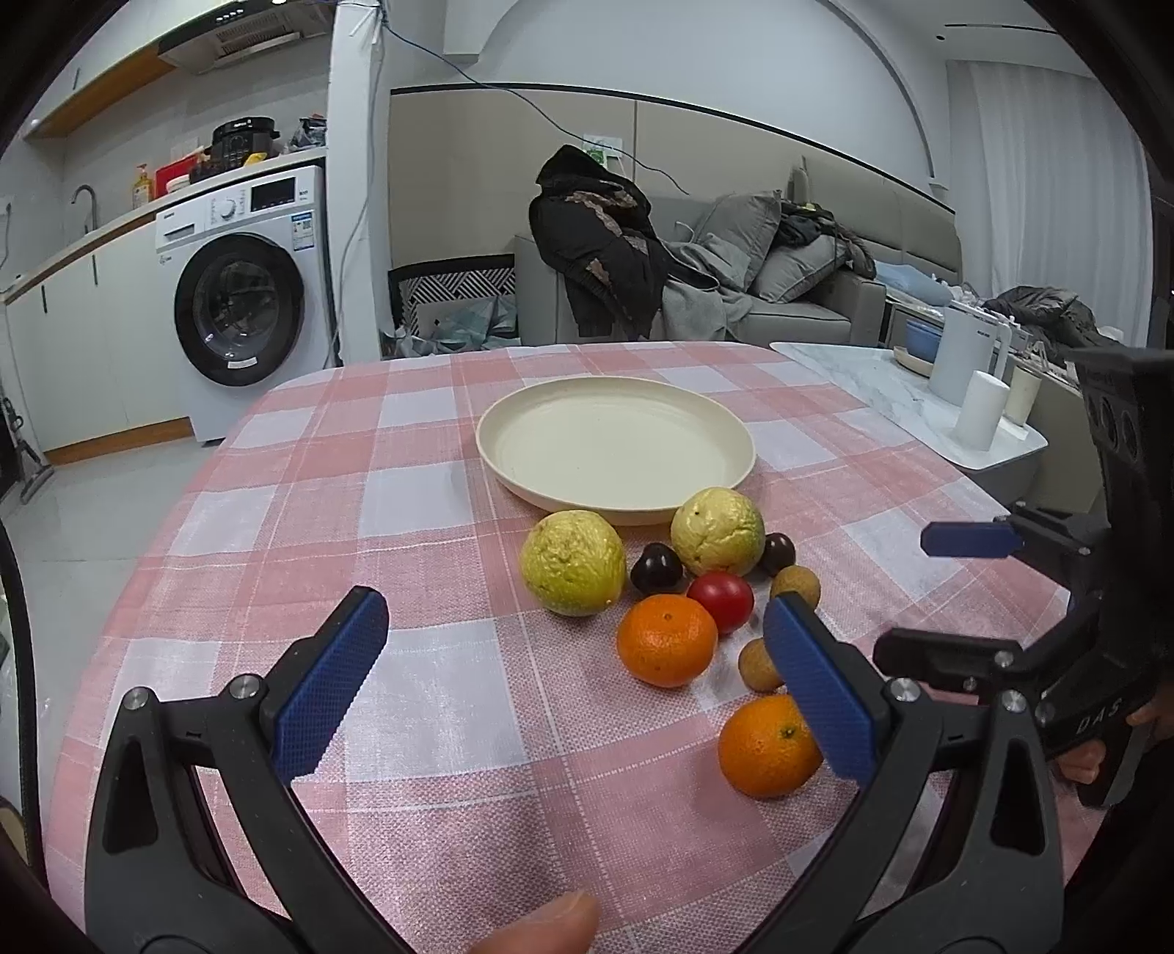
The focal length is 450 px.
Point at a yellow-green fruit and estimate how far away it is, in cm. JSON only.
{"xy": [572, 558], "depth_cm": 18.5}
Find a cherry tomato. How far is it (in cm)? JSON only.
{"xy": [723, 594], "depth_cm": 18.7}
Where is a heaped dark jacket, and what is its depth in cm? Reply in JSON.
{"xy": [588, 216], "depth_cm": 105.4}
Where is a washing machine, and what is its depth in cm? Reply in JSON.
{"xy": [242, 249], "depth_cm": 93.3}
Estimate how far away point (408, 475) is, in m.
0.309
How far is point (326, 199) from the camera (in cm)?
101.7
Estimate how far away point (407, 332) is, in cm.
136.2
